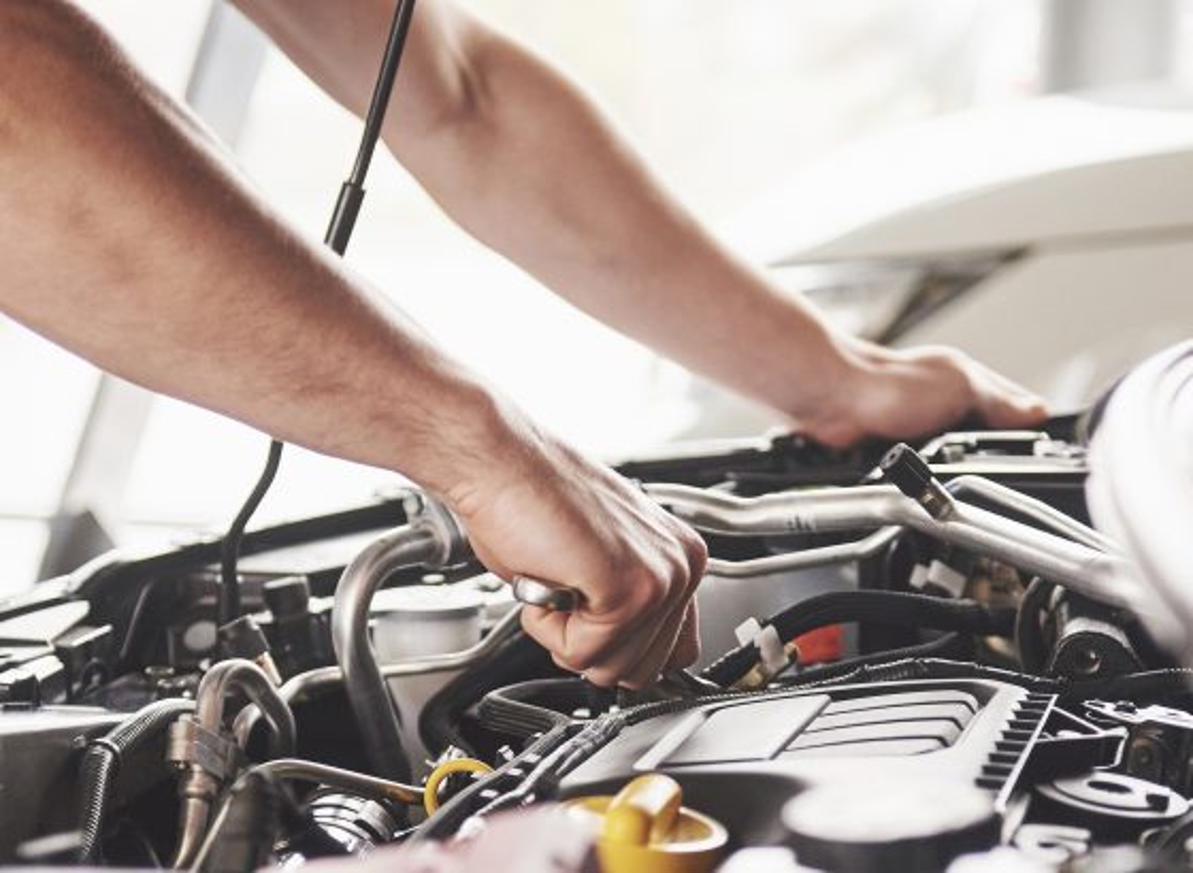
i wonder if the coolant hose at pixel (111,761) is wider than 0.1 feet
no
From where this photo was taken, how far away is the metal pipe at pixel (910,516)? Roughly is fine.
approx. 4 feet
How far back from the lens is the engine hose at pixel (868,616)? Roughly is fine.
approx. 4 feet
